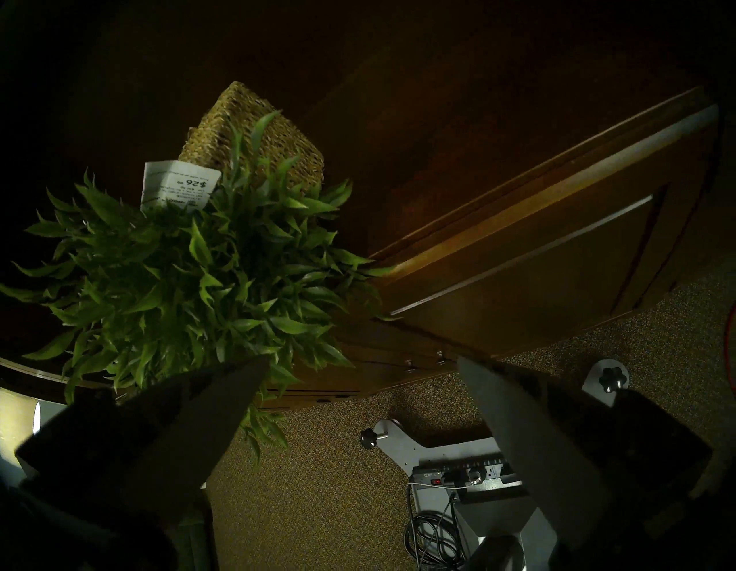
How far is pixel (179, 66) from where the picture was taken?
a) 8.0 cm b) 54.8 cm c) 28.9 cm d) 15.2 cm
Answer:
c
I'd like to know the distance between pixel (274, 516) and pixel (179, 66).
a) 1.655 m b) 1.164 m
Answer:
a
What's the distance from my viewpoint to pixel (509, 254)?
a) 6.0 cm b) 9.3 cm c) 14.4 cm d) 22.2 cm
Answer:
d
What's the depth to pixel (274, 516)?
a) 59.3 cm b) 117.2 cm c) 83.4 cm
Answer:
b
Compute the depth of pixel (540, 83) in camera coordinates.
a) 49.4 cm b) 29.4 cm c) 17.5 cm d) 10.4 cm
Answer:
c
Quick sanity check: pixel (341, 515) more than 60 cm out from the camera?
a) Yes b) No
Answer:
a
